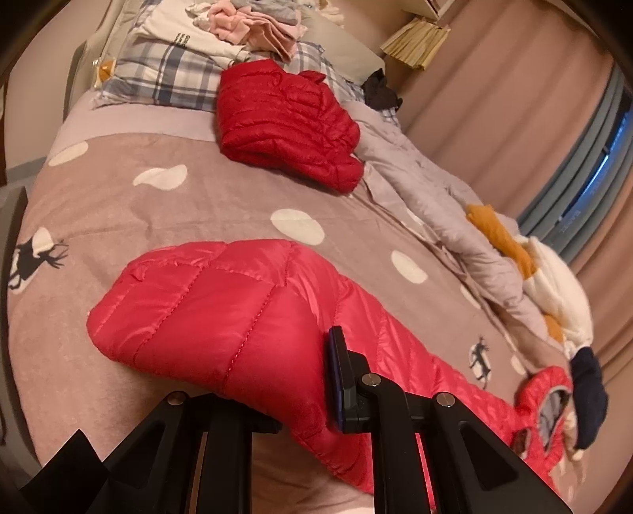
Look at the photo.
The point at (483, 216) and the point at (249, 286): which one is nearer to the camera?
point at (249, 286)

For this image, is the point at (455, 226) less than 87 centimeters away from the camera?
Yes.

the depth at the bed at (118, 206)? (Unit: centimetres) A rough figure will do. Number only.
17

